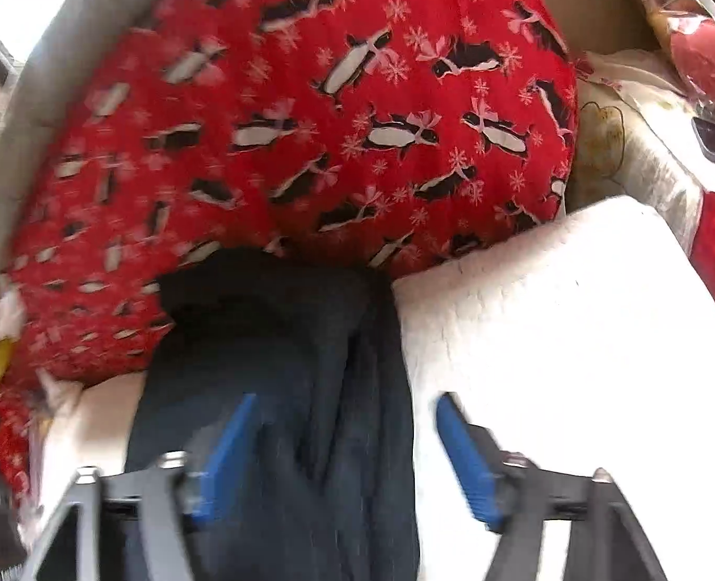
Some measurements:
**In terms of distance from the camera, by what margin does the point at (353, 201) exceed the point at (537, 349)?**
62 millimetres farther.

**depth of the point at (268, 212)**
241 millimetres or so.

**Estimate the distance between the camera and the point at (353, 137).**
It's about 207 millimetres away.

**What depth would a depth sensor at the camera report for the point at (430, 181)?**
It's 233 millimetres away.

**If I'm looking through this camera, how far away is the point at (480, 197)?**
243 millimetres, roughly.

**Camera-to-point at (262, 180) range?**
About 222 millimetres.

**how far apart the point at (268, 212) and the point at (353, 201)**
Just about 67 millimetres.

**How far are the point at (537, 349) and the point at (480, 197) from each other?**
I'd say 130 millimetres.

